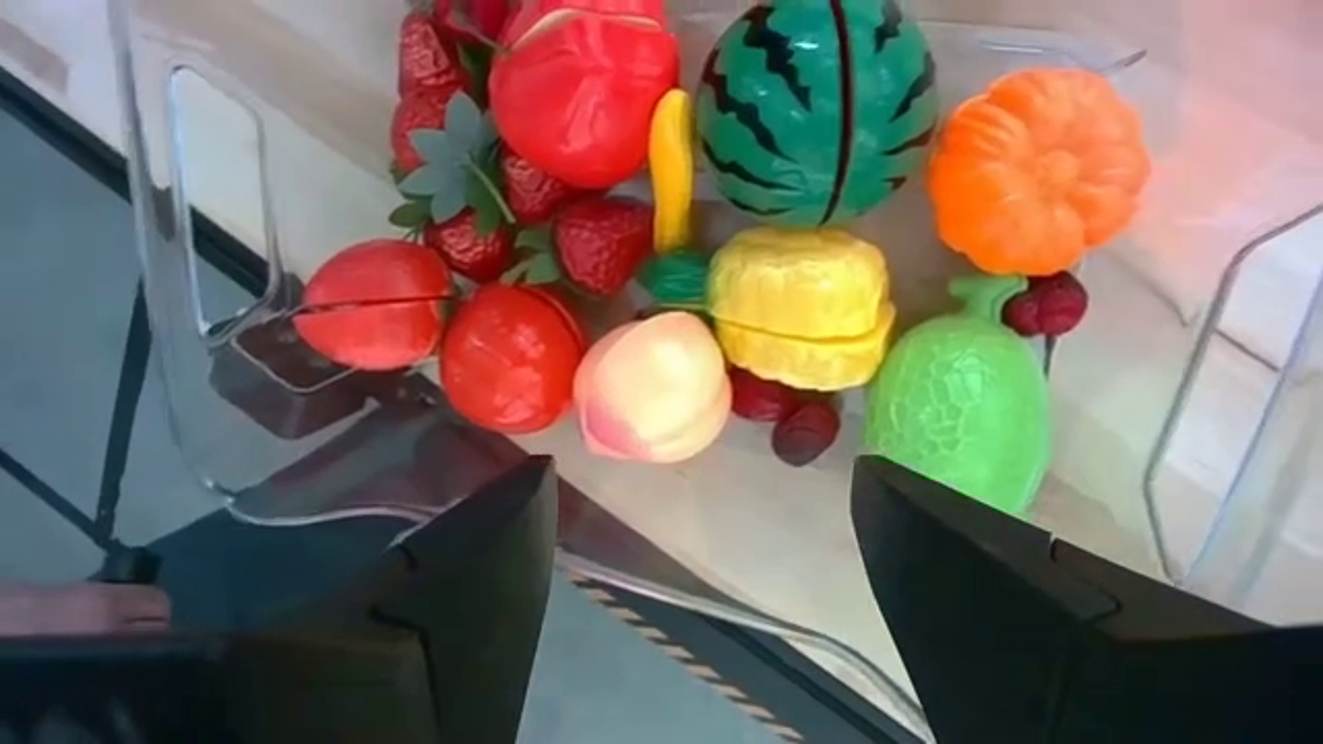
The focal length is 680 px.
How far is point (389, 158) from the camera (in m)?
0.27
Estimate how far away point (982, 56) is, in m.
0.19
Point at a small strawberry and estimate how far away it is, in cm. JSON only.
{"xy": [480, 255], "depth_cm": 23.3}
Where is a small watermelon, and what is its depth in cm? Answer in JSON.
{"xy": [815, 91], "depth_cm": 15.4}
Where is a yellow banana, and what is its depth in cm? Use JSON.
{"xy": [672, 114], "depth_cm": 18.1}
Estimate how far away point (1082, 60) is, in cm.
18.7
